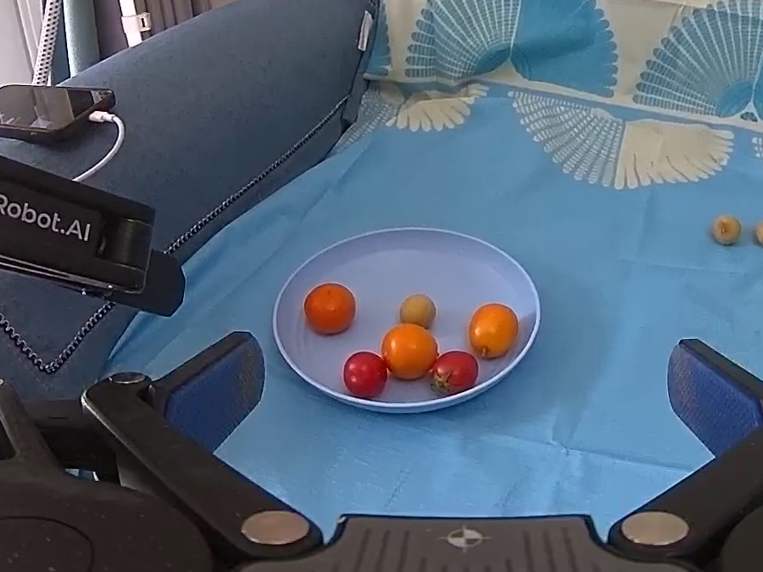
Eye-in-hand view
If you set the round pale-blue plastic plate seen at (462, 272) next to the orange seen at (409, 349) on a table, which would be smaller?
orange

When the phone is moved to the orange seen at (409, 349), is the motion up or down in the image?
down

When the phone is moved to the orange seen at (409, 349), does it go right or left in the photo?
right

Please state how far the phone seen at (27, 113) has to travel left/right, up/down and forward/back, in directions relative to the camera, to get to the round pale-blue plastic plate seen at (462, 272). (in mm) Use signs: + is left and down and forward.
-350, 128, 88

